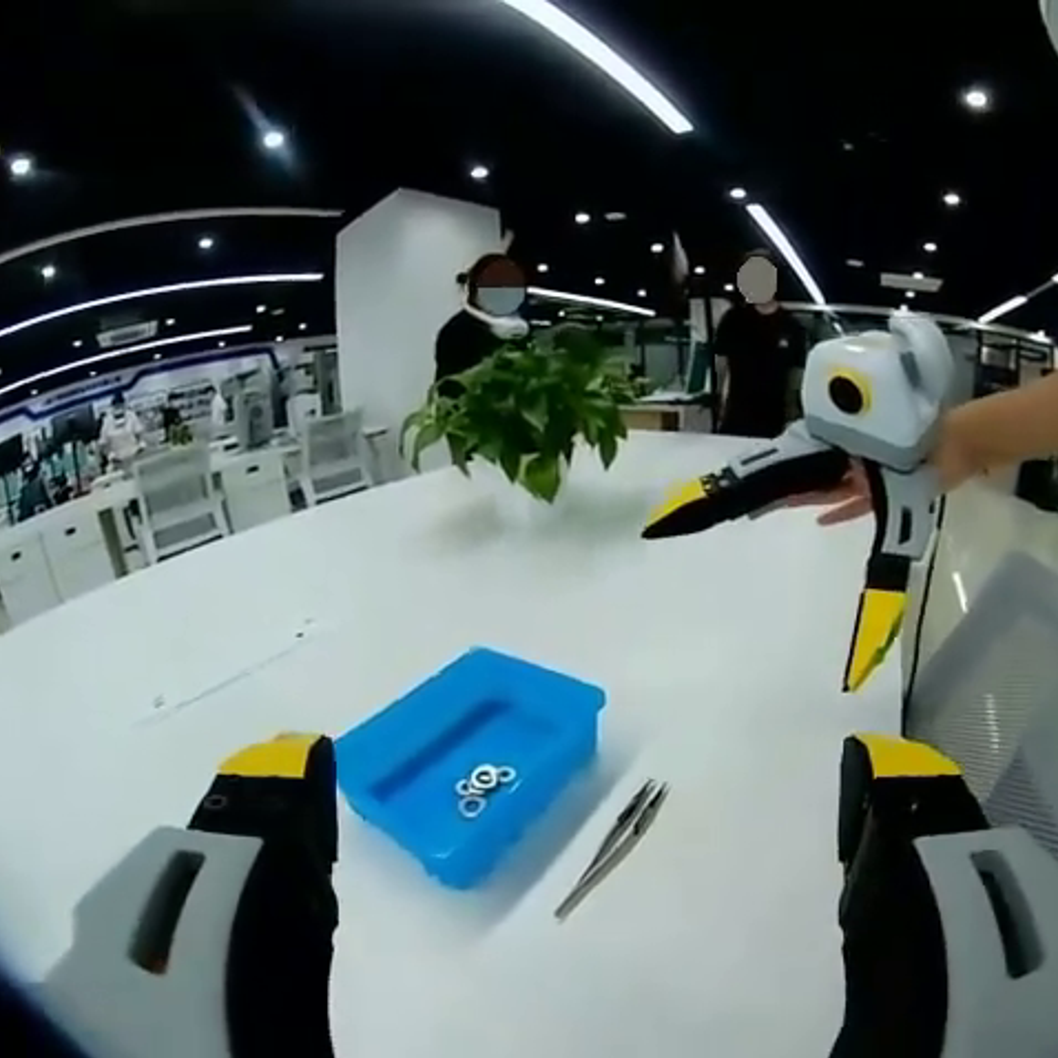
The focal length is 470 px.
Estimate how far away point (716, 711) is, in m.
0.351
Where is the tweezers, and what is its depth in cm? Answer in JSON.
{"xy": [636, 817], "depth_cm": 25.6}
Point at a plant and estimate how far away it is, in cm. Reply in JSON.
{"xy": [547, 392], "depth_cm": 67.0}
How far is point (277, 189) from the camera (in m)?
2.241
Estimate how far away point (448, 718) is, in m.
0.333
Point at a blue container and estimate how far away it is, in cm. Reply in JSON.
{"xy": [499, 709], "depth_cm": 36.1}
